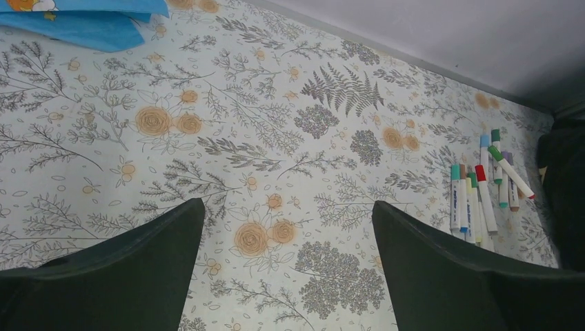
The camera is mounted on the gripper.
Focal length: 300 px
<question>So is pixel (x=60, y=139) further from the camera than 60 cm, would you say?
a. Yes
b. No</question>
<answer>b. No</answer>
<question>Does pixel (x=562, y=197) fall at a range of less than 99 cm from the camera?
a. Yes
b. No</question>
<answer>a. Yes</answer>
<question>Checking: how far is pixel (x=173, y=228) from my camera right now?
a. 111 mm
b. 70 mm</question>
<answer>a. 111 mm</answer>
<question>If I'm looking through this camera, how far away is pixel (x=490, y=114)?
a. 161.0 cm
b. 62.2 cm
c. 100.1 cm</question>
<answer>b. 62.2 cm</answer>
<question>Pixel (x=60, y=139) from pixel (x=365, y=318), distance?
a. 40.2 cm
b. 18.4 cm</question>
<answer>a. 40.2 cm</answer>
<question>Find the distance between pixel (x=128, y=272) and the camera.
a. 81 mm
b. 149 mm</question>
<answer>a. 81 mm</answer>
